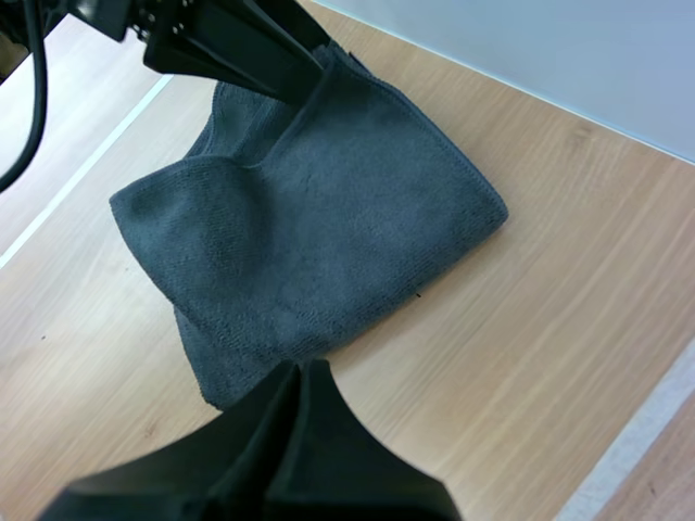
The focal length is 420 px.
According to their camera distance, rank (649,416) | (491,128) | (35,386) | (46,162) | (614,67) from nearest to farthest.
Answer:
(649,416)
(614,67)
(491,128)
(35,386)
(46,162)

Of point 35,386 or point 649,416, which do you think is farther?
point 35,386

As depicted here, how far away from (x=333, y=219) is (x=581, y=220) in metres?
0.146

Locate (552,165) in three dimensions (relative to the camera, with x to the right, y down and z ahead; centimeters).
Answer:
(12.1, -6.0, 25.1)

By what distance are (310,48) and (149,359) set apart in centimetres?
23.8

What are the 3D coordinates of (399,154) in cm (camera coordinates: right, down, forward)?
(3.2, -7.1, 27.2)

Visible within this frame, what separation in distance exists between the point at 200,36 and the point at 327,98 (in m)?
0.115

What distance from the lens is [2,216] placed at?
40.1 cm

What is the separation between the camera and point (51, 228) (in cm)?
37.4

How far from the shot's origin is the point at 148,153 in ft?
1.199

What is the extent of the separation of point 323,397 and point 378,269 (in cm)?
16.5

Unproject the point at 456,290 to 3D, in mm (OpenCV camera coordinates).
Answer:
(62, 15, 245)

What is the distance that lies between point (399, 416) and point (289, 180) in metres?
0.169

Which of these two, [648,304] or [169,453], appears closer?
[169,453]

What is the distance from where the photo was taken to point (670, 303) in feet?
0.687

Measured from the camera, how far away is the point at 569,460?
202 mm

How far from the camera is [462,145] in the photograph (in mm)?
274

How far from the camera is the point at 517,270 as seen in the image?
23.8 cm

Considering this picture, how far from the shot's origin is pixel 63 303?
34.0 centimetres

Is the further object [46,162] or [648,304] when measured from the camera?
[46,162]

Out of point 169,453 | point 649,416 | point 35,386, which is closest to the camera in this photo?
point 169,453

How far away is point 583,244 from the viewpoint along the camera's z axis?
9.10 inches

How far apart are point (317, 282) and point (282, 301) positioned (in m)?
0.025
